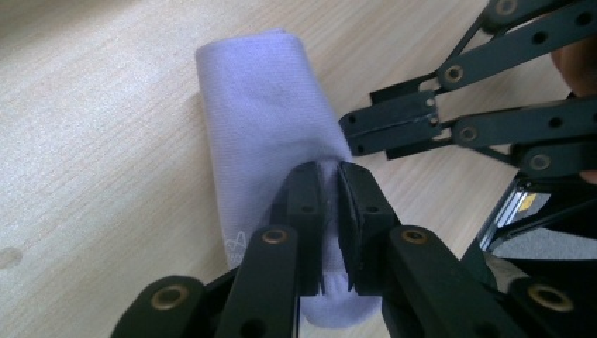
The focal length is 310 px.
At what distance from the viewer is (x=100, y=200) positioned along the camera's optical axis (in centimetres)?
10.1

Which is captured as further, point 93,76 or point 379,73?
point 379,73

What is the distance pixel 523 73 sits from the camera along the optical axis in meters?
0.196

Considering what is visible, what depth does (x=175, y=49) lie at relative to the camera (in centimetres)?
11.1

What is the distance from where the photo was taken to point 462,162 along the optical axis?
6.83 inches

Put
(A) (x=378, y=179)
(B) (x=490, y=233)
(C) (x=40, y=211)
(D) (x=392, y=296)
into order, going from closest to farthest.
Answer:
(D) (x=392, y=296), (C) (x=40, y=211), (A) (x=378, y=179), (B) (x=490, y=233)

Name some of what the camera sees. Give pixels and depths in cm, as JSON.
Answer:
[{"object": "cloth", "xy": [261, 106], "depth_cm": 7.4}]

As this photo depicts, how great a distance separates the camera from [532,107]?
0.311 ft

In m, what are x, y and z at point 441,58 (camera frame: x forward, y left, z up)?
(0.167, -0.078, 0.061)

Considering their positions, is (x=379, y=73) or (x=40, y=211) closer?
(x=40, y=211)

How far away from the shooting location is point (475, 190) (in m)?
0.178

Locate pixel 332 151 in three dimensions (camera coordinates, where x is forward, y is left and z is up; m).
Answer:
(0.087, -0.010, 0.005)

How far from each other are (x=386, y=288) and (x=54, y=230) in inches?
4.01

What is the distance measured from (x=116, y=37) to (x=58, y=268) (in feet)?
0.256

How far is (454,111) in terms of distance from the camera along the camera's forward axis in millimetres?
170

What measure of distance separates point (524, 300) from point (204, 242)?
0.320ft

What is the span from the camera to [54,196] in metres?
0.096

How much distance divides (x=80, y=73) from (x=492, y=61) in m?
0.131
